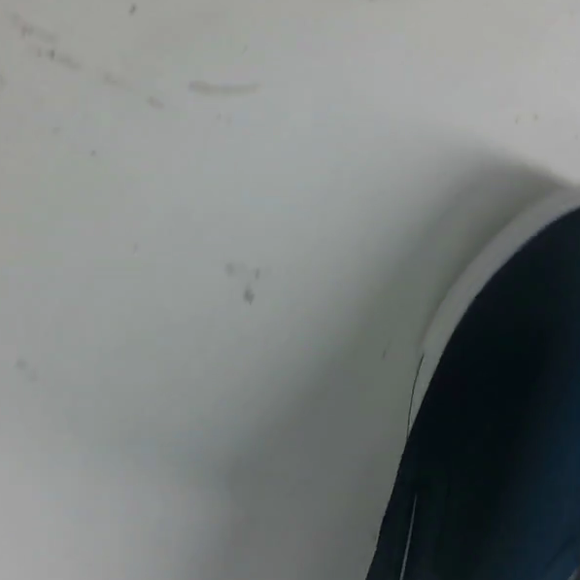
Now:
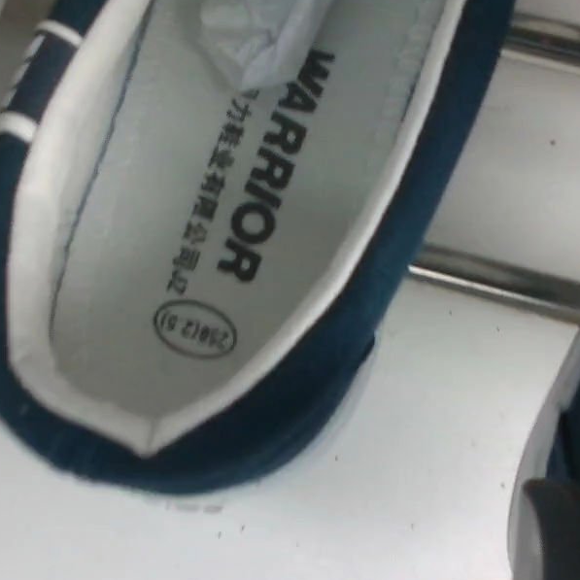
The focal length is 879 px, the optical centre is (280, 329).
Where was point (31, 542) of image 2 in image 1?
[375, 86]
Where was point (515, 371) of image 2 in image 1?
out of view
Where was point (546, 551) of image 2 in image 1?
on the gripper
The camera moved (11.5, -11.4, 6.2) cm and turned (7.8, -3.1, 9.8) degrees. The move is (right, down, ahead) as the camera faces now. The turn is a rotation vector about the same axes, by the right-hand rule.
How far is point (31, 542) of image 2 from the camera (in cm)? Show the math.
Same point in image 1: (375, 86)
Lens distortion: small
With the camera's turn undone = (375, 86) rotated by (-7.8, 3.1, -9.8) degrees = (388, 193)
Shift in x = 388 - 31 = 357 px
Pixels from centre = 388 - 280 = 108 px
Depth = (focal length * move right - pixels from centre * move ahead) / shift = (879 * 11.5 - 108 * 6.2) / 357 = (10108.5 - 669.6) / 357 = 9438.9 / 357 = 26.4 cm
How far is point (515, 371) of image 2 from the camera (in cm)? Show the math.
Same point in image 1: out of view, so can't triangulate
Depth by eye ≈ 26.7 cm
